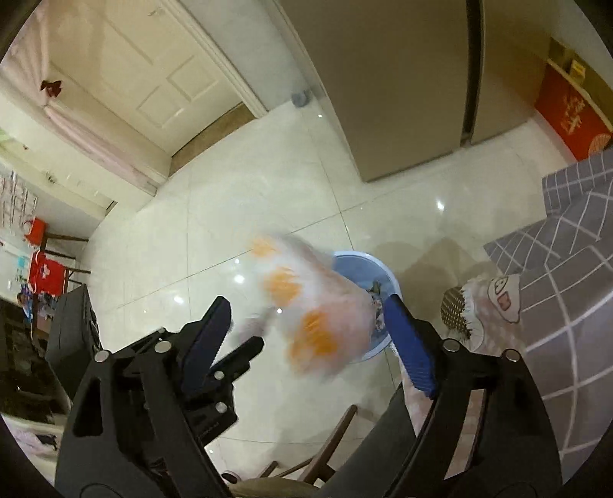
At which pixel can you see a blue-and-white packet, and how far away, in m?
I can't answer that: there isn't a blue-and-white packet in the photo.

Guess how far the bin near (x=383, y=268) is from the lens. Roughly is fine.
Approx. 0.48 metres.

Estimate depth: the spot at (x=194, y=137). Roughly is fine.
Approx. 1.53 metres.

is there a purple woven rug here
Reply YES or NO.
NO.

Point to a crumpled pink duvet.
The camera can't see the crumpled pink duvet from here.

